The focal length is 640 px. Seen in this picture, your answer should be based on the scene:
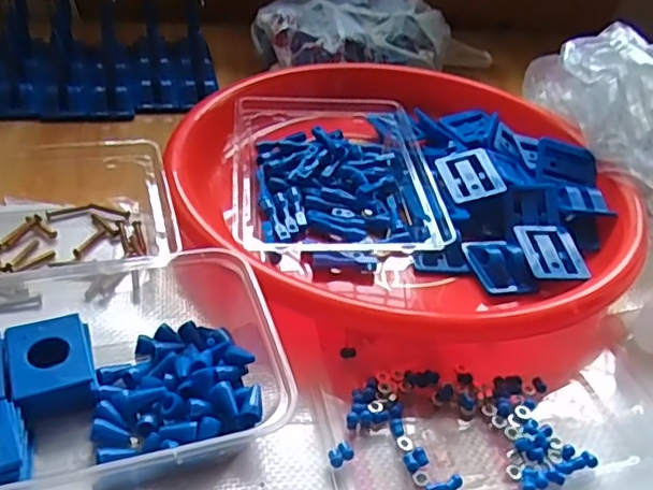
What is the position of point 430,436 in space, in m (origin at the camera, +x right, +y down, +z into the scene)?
(0.048, 0.089, 0.297)

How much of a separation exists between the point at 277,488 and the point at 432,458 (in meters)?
0.071

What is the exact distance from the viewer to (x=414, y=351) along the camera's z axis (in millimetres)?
336

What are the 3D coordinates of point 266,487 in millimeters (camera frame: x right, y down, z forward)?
(-25, 101, 267)

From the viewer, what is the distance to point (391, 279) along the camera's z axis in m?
0.378

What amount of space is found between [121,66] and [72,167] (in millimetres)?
137

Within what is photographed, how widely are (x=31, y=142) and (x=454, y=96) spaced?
32.9 centimetres

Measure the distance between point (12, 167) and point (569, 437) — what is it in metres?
0.388

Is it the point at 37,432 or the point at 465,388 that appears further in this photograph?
the point at 465,388

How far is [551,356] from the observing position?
337 mm

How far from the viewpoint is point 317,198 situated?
419 millimetres

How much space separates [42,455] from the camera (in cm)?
26.9

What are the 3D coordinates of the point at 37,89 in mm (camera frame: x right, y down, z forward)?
(-226, -121, 501)

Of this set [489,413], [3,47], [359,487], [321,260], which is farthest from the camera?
[3,47]

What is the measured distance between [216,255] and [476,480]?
0.162m

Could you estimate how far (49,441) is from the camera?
0.903 ft

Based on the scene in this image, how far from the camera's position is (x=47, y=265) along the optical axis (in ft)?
1.188

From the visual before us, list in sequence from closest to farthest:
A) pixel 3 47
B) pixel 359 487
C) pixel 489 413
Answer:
1. pixel 359 487
2. pixel 489 413
3. pixel 3 47

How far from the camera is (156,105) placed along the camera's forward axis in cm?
52.1

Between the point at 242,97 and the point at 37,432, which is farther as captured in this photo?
the point at 242,97

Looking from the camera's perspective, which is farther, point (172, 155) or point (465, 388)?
point (172, 155)

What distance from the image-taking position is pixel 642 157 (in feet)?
1.328

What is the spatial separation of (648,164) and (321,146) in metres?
0.213
